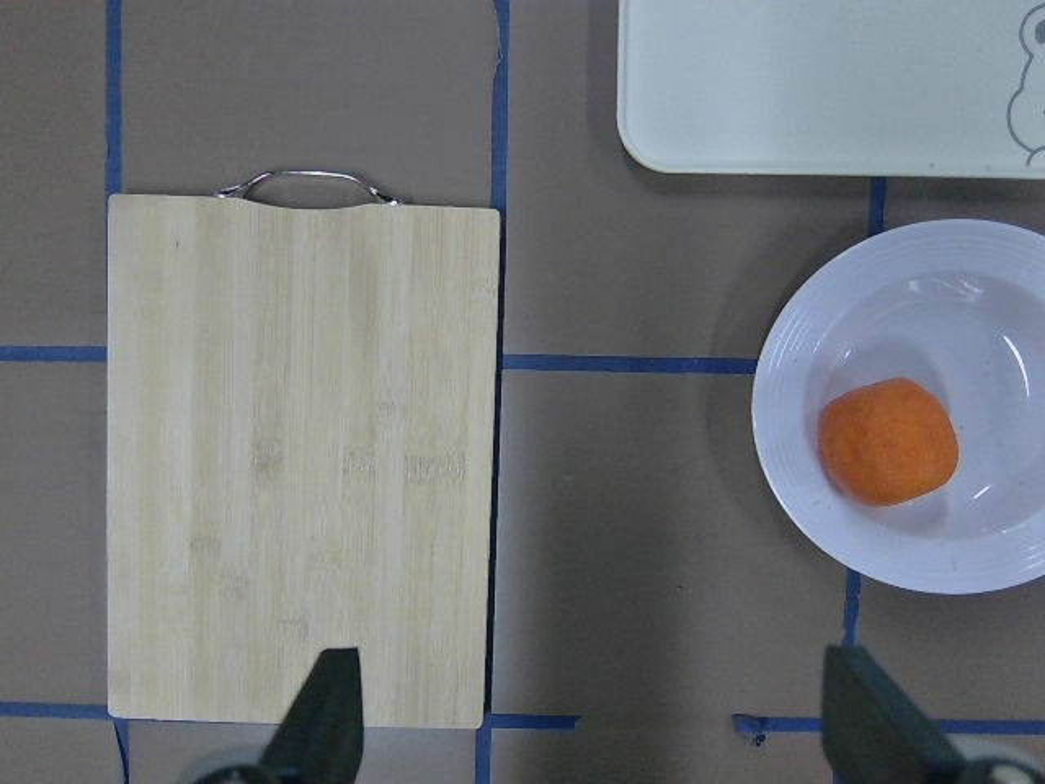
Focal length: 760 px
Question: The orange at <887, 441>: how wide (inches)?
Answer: 3.0 inches, roughly.

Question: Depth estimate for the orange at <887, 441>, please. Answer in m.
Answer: I'd say 0.451 metres.

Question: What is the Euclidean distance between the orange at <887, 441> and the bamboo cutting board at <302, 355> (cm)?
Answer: Straight line: 35.7 centimetres.

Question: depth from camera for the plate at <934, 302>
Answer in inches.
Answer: Maybe 18.4 inches.

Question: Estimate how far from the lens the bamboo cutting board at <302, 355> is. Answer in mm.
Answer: Maybe 466 millimetres.

